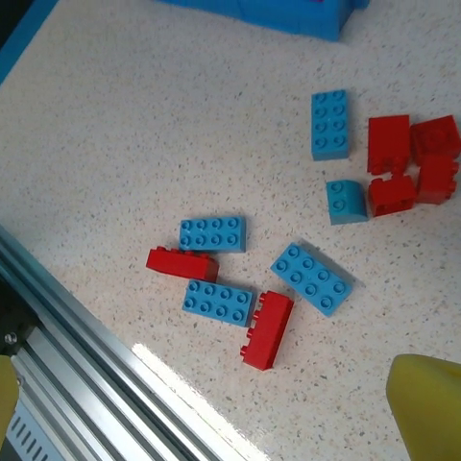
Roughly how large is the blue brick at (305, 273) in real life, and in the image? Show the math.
True size ≈ 6.2 cm
Edges: (282, 254), (340, 302)
Apparent size = √((340 - 282)² + (302 - 254)²) = 75 px
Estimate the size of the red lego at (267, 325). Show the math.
True size ≈ 6.3 cm
Edges: (253, 366), (278, 294)
Apparent size = √((278 - 253)² + (366 - 294)²) = 76 px
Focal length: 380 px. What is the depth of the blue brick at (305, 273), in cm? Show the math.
Depth = focal length × true size / apparent size = 380 × 6.2 / 75 = 31.4 cm
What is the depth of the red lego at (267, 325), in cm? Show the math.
Depth = focal length × true size / apparent size = 380 × 6.3 / 76 = 31.5 cm
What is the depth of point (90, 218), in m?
0.453
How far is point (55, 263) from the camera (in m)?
0.456
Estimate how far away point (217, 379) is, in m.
0.345
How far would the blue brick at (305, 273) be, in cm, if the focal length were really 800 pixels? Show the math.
Depth = focal length × true size / apparent size = 800 × 6.2 / 75 = 66.1 cm
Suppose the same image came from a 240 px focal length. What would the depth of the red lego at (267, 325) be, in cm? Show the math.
Depth = focal length × true size / apparent size = 240 × 6.3 / 76 = 19.9 cm
